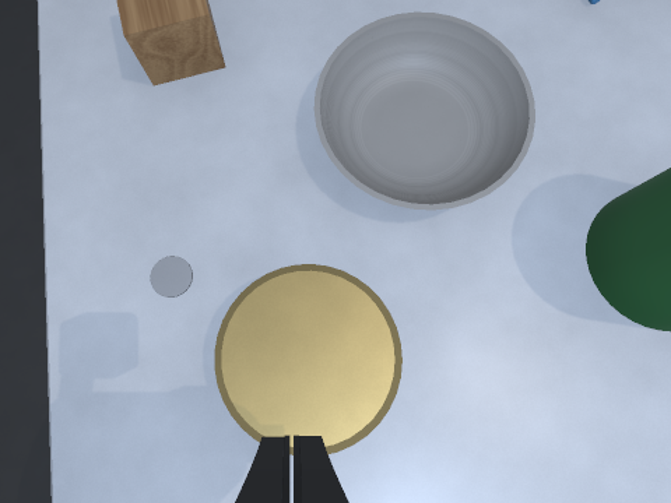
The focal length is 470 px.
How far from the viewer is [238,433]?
0.762 ft

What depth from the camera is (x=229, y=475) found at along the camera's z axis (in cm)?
22.8

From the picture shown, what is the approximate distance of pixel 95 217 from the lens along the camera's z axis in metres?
0.255

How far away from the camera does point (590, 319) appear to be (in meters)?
0.253

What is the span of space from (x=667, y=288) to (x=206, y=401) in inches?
8.57

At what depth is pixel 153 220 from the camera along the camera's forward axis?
0.840ft

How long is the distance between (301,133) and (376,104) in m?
0.046

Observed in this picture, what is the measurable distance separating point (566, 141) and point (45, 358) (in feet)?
3.052

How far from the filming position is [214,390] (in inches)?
9.32

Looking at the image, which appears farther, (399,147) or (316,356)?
(399,147)

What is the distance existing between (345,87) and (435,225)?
9.2cm

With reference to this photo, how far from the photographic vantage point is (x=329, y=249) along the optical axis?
0.256 meters

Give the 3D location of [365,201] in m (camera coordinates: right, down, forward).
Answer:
(0.016, -0.028, 0.263)

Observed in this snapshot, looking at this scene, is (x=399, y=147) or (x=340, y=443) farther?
(x=399, y=147)

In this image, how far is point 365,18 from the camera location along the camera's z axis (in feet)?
0.952

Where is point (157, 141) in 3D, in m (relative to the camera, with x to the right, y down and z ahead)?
(-0.104, -0.064, 0.267)

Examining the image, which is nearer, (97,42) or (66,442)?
(66,442)
